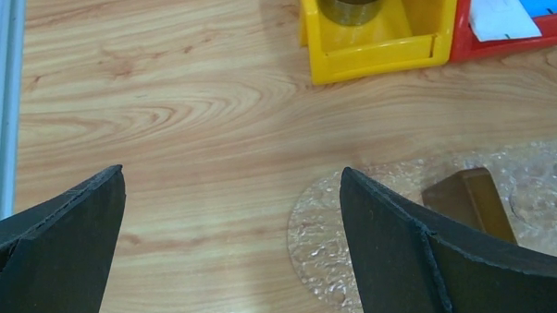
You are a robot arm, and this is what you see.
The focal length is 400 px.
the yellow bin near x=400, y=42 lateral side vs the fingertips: right
